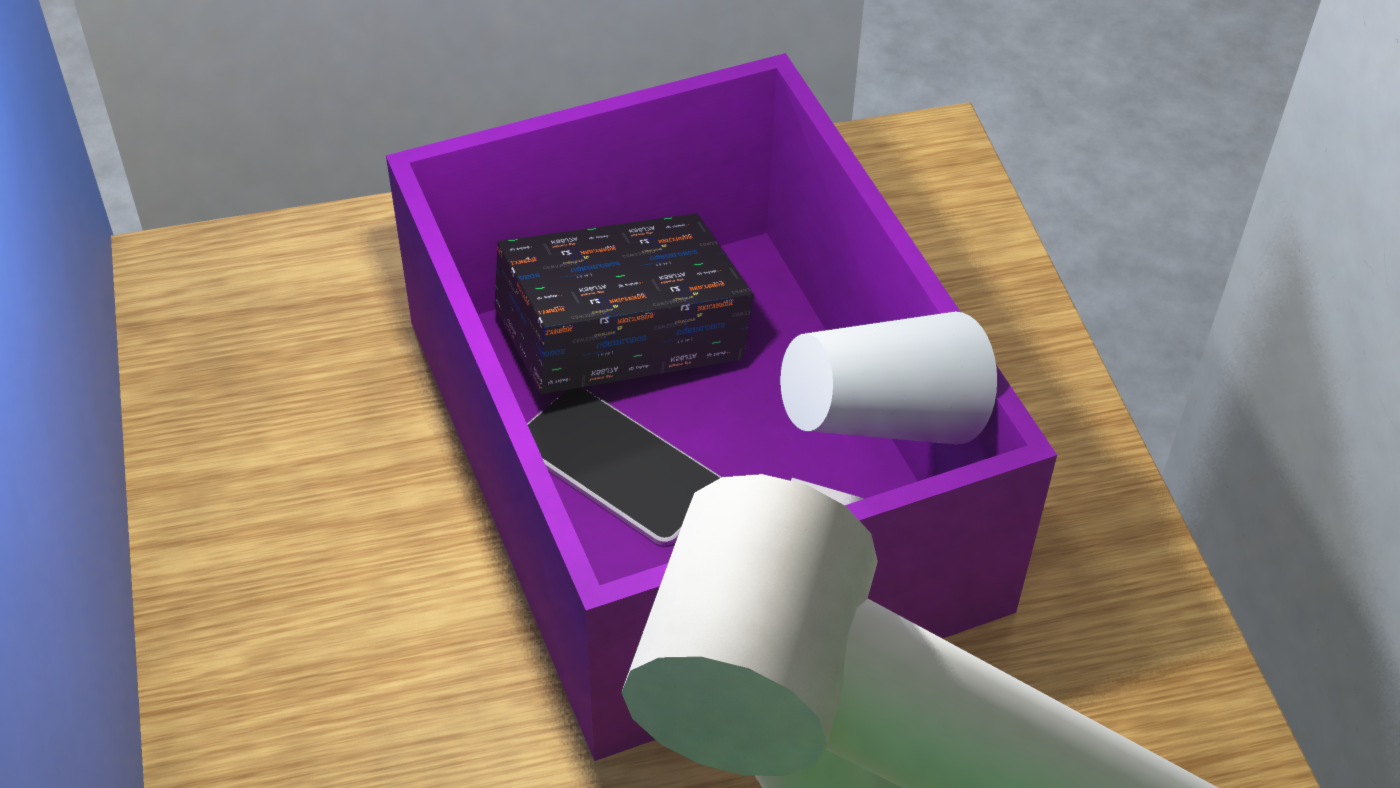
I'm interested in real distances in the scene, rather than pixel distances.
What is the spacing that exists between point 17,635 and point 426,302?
47.5 cm

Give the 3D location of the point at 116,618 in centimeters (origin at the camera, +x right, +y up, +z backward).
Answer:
(-36.4, -14.0, -116.0)

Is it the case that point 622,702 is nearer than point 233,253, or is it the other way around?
point 622,702

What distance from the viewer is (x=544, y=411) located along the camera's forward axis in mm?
1335

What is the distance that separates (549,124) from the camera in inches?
51.06

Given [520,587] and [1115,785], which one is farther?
[520,587]

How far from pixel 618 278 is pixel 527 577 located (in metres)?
0.24

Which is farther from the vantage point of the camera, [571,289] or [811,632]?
[571,289]

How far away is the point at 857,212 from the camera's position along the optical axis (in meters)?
1.27

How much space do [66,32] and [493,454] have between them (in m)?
2.15

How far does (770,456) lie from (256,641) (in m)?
0.38

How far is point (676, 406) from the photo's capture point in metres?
1.35

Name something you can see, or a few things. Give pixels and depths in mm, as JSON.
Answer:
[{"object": "box", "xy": [621, 302], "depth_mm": 1300}]

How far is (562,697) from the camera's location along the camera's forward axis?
1.20 meters

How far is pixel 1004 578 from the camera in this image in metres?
1.20

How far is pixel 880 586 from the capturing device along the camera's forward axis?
3.760 ft

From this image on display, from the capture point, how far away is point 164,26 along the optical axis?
169.1cm

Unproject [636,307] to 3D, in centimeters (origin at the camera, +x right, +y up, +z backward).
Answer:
(-4.4, 6.0, -129.7)
